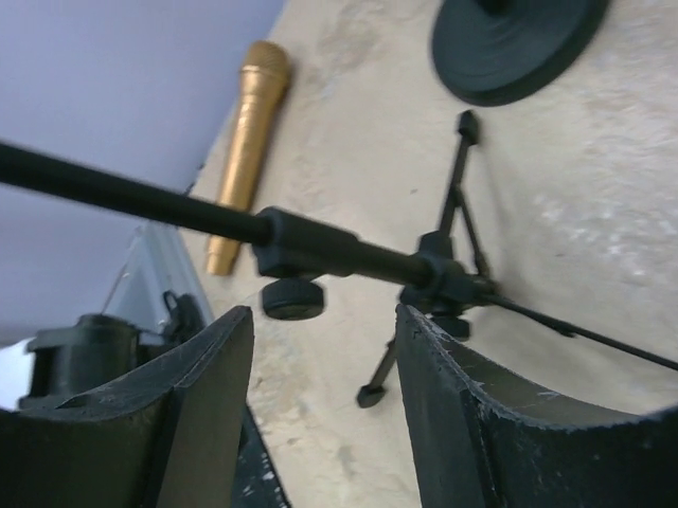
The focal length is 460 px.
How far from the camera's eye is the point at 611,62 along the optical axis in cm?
24.0

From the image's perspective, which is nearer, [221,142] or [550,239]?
[550,239]

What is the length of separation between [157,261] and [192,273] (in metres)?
0.105

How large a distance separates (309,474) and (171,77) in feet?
1.549

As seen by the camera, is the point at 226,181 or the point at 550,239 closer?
the point at 550,239

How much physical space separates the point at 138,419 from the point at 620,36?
0.922 ft

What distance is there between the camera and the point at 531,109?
267 millimetres

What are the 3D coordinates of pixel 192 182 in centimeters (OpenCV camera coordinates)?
(-20.9, -10.1, 64.9)

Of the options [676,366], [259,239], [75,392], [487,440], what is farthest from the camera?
[75,392]

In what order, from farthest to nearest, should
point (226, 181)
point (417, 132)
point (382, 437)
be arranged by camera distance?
point (226, 181) → point (417, 132) → point (382, 437)

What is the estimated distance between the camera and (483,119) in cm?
28.9

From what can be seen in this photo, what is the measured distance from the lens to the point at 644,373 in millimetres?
203

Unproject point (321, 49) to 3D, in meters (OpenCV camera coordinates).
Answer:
(-0.017, -0.193, 0.434)

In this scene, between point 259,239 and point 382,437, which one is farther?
point 382,437

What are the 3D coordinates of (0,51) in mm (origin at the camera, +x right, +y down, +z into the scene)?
(-348, -209, 460)

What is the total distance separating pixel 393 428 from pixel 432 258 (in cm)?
13.4

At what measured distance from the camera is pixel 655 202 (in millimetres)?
214

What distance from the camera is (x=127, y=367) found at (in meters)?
0.378

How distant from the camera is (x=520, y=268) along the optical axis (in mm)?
253

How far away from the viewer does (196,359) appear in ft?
0.319

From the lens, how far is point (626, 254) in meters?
0.218

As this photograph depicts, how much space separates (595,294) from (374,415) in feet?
0.512

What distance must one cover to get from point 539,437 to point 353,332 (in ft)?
0.915
